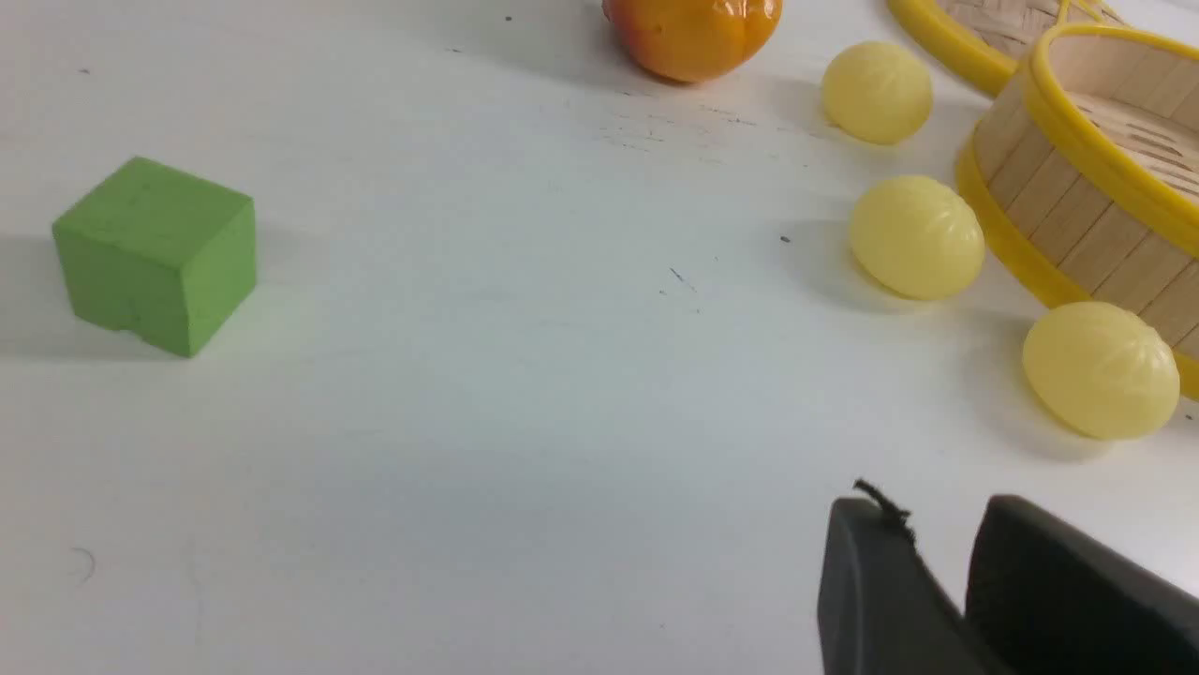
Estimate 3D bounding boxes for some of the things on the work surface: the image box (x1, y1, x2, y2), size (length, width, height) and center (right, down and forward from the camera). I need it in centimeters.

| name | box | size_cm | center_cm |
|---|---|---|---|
| green block | [53, 158, 256, 356] | [3.6, 3.2, 3.5] | [-11.7, -1.9, 23.0] |

